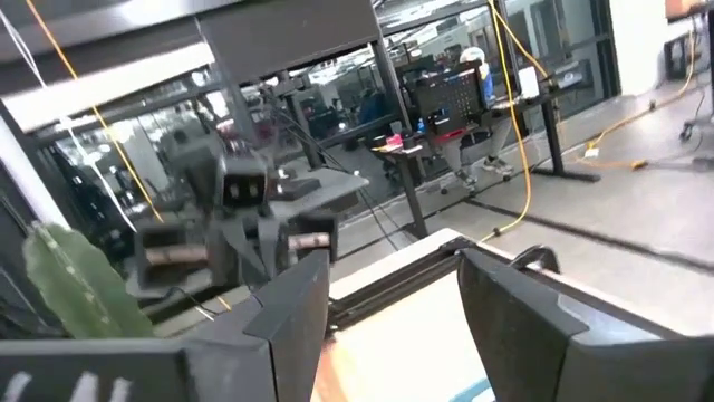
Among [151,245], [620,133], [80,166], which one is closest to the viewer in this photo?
[151,245]

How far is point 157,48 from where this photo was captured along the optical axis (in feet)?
9.754

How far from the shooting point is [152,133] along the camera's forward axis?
3190 millimetres

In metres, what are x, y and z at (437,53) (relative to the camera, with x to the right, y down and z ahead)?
(0.757, -1.536, 3.760)

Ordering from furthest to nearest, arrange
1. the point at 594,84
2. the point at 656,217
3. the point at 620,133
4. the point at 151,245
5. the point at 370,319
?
the point at 594,84
the point at 620,133
the point at 656,217
the point at 370,319
the point at 151,245

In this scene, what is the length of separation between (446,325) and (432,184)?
10.763 feet

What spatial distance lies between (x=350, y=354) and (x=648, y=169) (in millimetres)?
3081

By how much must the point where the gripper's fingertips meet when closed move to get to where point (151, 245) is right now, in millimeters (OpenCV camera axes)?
(-193, 20, 196)

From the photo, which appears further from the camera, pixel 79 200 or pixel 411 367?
pixel 79 200

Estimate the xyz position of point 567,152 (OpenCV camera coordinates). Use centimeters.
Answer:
(202.2, -47.8, 359.6)

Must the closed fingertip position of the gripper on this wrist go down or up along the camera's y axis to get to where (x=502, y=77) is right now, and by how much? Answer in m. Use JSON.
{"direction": "up", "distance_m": 0.956}

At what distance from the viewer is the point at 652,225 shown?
2055mm

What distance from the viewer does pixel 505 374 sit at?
0.253 feet

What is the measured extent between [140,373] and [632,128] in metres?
4.502

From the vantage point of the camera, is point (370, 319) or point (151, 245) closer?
point (151, 245)

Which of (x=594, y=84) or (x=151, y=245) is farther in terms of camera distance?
(x=594, y=84)

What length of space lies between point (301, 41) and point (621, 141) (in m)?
3.118

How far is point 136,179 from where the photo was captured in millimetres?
3200

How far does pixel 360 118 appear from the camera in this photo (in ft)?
12.120

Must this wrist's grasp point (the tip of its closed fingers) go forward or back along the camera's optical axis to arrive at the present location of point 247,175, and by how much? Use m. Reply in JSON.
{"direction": "forward", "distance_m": 0.252}

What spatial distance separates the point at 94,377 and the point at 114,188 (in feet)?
12.573

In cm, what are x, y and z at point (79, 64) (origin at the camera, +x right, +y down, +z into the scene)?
(-226.1, -107.4, 282.3)

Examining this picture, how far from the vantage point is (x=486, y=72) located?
2.578 meters

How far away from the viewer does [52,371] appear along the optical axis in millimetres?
35

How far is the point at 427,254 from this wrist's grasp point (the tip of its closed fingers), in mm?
688

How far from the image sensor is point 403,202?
3.760 metres

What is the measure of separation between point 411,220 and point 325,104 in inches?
56.38
